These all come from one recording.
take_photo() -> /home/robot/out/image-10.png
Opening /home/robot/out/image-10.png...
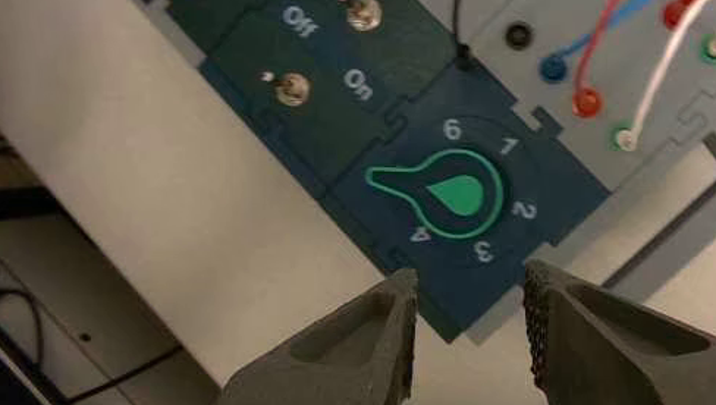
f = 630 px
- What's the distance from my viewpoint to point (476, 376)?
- 39.9 centimeters
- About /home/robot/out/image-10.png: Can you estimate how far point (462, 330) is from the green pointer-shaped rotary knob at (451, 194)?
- 7.3 centimeters
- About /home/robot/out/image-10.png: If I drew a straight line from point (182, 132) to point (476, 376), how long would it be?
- 26.1 centimeters
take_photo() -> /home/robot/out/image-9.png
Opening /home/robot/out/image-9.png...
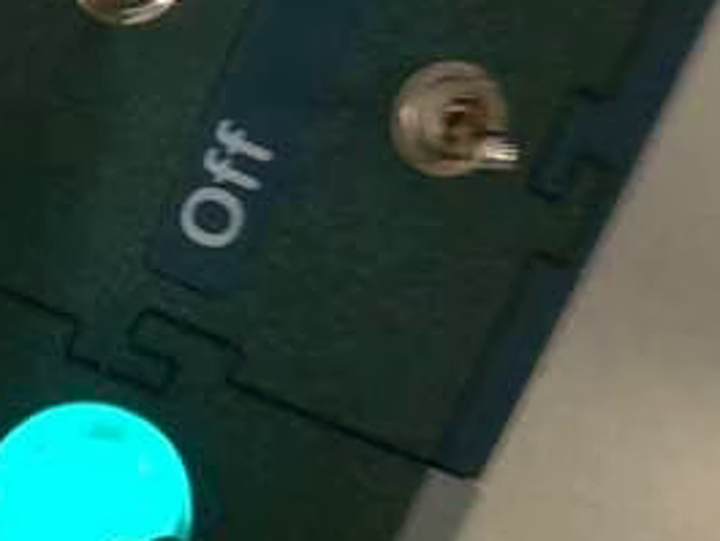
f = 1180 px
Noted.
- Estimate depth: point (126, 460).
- 17.4 centimeters
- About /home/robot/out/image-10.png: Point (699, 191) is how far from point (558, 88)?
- 11.6 centimeters
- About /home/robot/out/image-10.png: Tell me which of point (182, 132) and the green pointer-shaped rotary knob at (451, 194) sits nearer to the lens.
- The green pointer-shaped rotary knob at (451, 194)
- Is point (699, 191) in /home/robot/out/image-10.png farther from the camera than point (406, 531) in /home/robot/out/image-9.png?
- Yes
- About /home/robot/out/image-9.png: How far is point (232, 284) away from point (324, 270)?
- 1.5 centimeters
